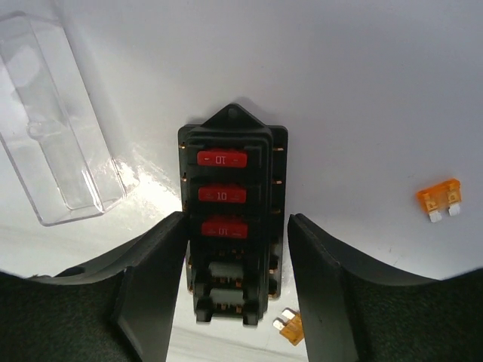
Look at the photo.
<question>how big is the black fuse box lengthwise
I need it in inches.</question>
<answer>3.9 inches</answer>
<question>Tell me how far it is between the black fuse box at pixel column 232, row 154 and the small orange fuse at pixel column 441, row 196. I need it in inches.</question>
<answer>4.2 inches</answer>
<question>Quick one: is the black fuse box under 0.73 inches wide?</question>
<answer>Nope</answer>
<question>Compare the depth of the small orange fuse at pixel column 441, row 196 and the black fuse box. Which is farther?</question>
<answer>The small orange fuse</answer>
